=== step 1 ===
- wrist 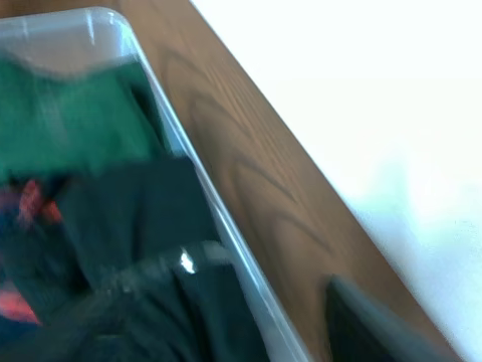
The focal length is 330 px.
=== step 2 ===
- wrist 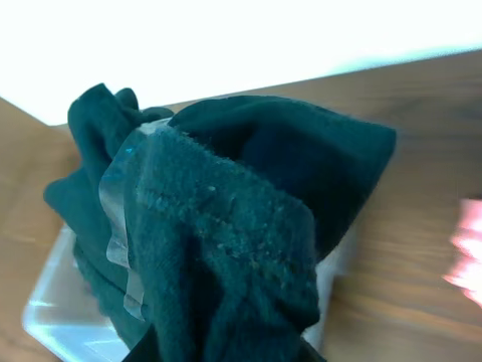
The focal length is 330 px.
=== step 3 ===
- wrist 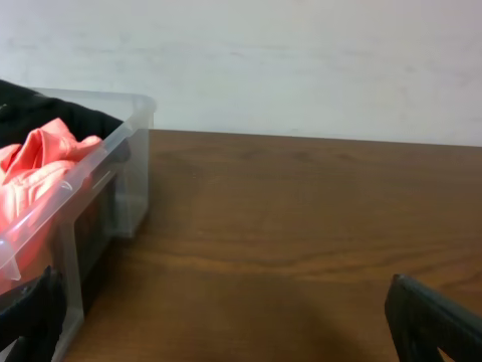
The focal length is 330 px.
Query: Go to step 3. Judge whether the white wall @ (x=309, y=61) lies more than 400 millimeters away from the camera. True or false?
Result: true
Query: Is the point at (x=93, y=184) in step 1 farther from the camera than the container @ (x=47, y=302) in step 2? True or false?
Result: false
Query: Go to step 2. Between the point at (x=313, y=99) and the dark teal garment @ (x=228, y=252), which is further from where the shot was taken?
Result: the point at (x=313, y=99)
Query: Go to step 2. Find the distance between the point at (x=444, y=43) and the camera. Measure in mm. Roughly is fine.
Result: 438 millimeters
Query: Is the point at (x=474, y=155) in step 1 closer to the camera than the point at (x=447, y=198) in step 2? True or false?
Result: true
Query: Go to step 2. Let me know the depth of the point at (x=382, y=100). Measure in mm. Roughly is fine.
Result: 462 millimeters
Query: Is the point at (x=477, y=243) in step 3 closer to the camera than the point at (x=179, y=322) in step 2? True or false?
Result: false
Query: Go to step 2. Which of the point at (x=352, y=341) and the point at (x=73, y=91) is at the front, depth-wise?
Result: the point at (x=352, y=341)
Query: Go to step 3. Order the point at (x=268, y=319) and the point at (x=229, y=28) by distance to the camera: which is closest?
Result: the point at (x=268, y=319)
